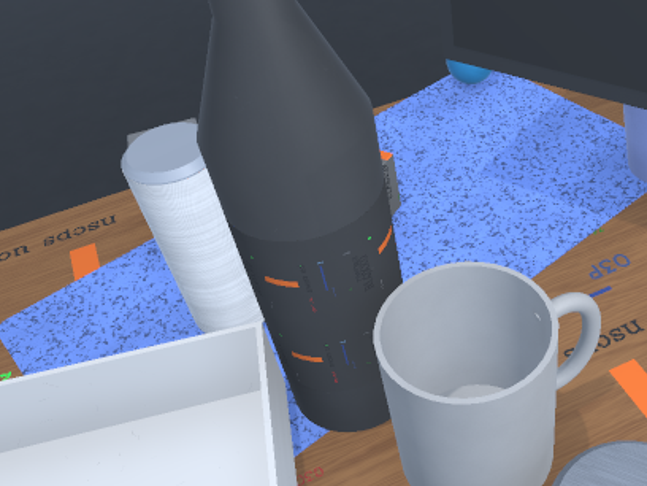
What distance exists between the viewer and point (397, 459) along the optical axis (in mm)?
417

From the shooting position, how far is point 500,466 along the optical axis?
348mm

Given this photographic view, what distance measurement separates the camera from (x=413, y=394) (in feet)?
1.062

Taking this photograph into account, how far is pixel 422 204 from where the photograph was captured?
56.9 cm

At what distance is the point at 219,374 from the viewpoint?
453 millimetres

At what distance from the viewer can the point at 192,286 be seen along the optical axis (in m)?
0.474
